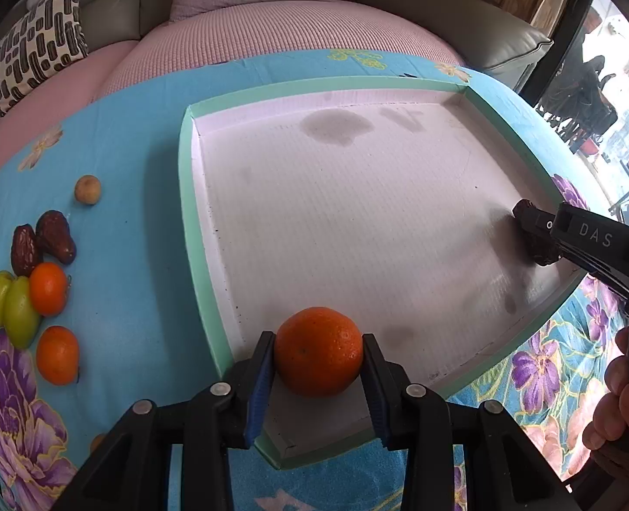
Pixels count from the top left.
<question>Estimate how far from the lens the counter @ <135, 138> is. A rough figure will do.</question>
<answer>18 cm</answer>
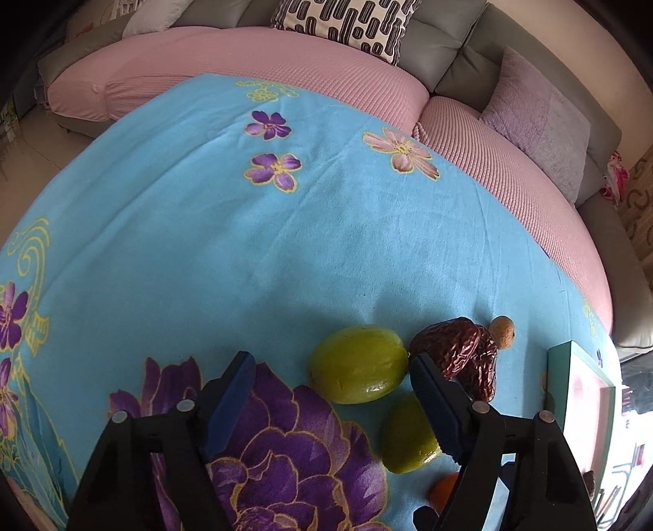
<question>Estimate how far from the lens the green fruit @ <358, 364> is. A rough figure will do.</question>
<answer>10 cm</answer>
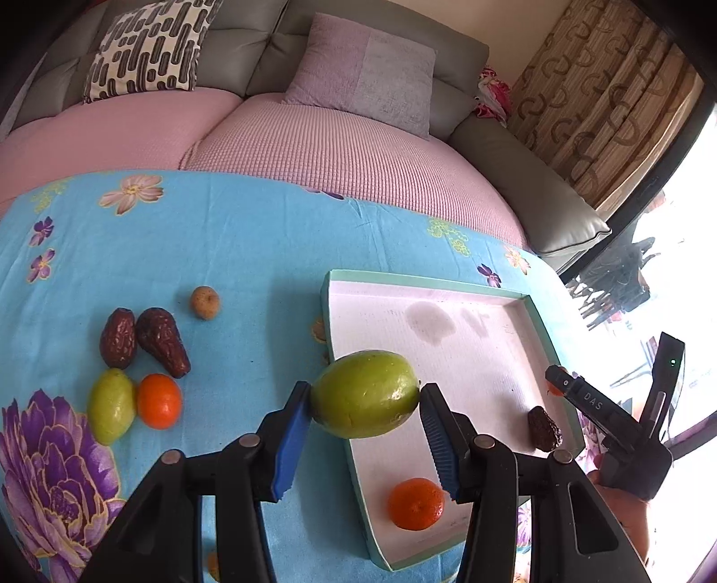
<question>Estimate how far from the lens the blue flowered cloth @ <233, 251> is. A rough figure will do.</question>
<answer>23 cm</answer>
